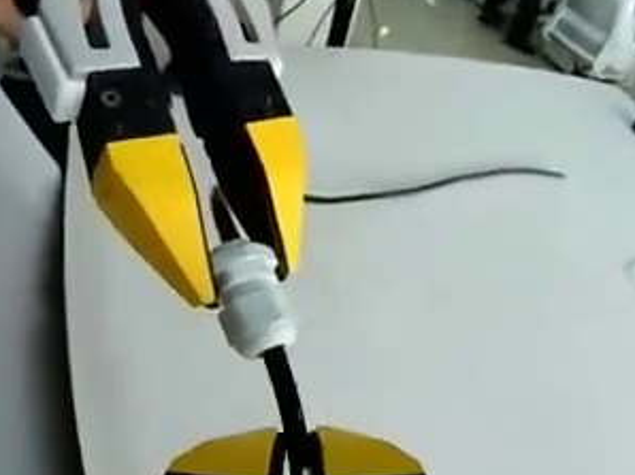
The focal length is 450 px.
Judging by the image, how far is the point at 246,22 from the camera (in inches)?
5.65

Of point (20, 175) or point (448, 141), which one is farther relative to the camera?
point (448, 141)

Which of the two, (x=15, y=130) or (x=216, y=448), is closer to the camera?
(x=216, y=448)

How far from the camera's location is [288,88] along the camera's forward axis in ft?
1.669

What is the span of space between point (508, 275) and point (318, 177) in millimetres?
200

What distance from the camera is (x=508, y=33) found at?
300.6 cm

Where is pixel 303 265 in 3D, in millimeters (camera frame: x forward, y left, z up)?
(347, 10, -21)

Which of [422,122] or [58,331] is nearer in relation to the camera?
[58,331]

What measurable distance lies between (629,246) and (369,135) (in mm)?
366

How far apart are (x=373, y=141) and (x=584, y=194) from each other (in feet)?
0.995

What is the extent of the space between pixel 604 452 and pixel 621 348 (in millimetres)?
120

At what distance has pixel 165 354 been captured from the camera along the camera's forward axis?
273mm

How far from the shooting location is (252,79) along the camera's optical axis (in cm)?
13.7

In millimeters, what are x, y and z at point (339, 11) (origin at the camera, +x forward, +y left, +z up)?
(704, -44, 385)

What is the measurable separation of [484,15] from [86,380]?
3856mm

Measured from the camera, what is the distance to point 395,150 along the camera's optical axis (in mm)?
476

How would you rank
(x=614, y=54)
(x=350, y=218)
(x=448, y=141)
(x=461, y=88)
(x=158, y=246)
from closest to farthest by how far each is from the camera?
(x=158, y=246)
(x=350, y=218)
(x=448, y=141)
(x=461, y=88)
(x=614, y=54)

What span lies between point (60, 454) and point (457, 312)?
308mm

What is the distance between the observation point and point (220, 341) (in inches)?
11.38

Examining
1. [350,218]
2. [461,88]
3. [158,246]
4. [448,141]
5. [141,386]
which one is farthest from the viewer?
[461,88]

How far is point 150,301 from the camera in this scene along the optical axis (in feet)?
0.965

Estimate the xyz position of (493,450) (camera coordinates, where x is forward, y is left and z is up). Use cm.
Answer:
(27.7, -12.6, -15.1)

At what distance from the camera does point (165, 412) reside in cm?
24.8
